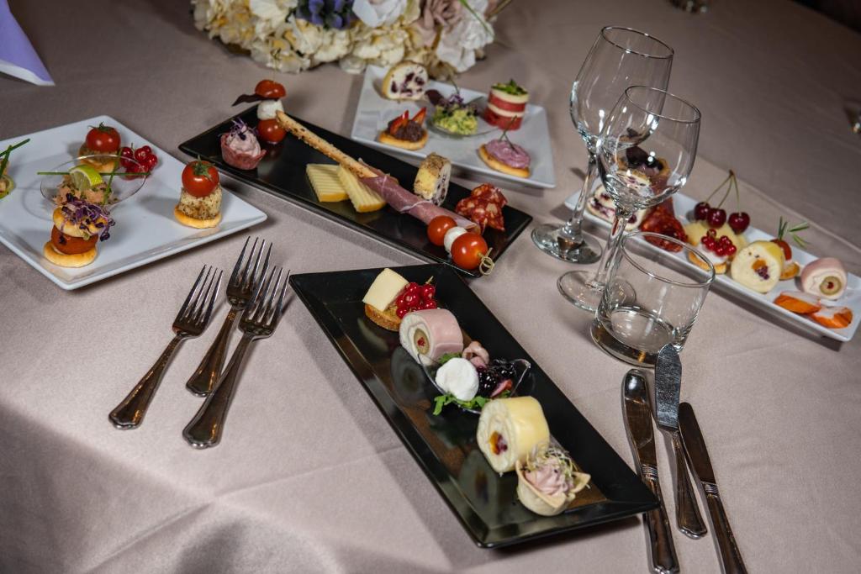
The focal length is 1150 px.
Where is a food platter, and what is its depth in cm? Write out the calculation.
Pixel: (456, 425)
Endpoints: (293, 276), (598, 523)
Size in the image = √((598 - 293)² + (523 - 276)²) = 392 px
True size ≈ 29.9 cm
Depth = focal length × true size / size in the image = 1150 × 29.9 / 392 = 87.7 cm
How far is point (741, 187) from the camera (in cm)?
133.7
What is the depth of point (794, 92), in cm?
166.2
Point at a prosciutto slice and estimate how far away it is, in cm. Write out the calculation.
Pixel: (410, 202)
Endpoints: (361, 179), (472, 228)
Size in the image = √((472 - 361)² + (228 - 179)²) = 121 px
True size ≈ 11.5 cm
Depth = focal length × true size / size in the image = 1150 × 11.5 / 121 = 109.3 cm
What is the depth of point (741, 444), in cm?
93.9
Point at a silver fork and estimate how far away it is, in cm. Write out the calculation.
Pixel: (227, 382)
Endpoints: (196, 445), (281, 271)
Size in the image = √((281 - 196)² + (445 - 271)²) = 194 px
True size ≈ 14.8 cm
Depth = focal length × true size / size in the image = 1150 × 14.8 / 194 = 87.7 cm
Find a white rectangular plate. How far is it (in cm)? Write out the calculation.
Pixel: (455, 146)
Endpoints: (356, 107), (551, 158)
Size in the image = √((551 - 356)² + (158 - 107)²) = 202 px
True size ≈ 22.4 cm
Depth = focal length × true size / size in the image = 1150 × 22.4 / 202 = 127.5 cm
